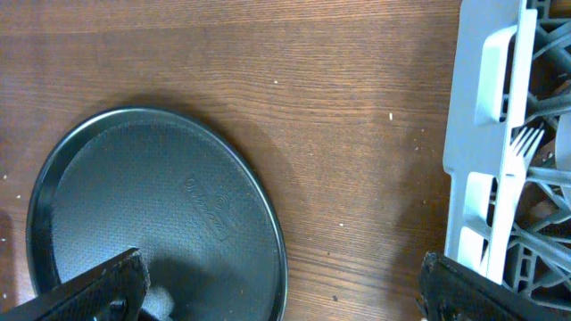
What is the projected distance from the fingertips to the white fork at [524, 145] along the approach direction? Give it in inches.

5.9 inches

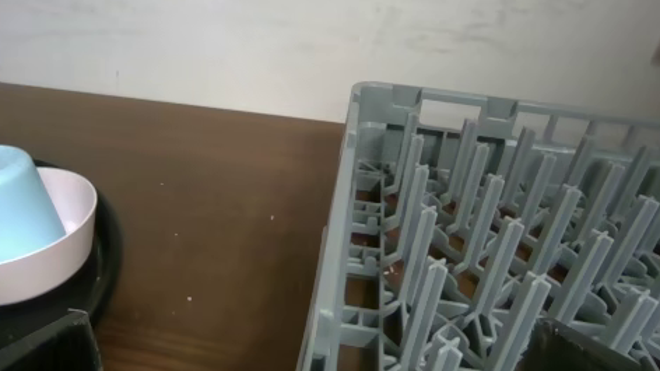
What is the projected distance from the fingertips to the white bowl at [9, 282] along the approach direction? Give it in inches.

6.1 inches

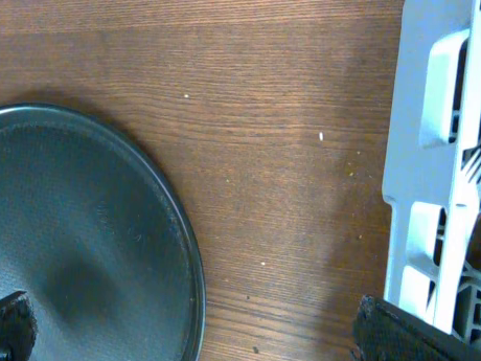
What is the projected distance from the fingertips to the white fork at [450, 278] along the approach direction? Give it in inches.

2.5 inches

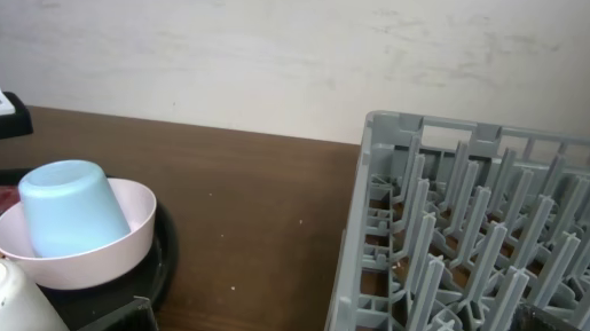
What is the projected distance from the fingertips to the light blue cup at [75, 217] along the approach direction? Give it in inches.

6.8 inches

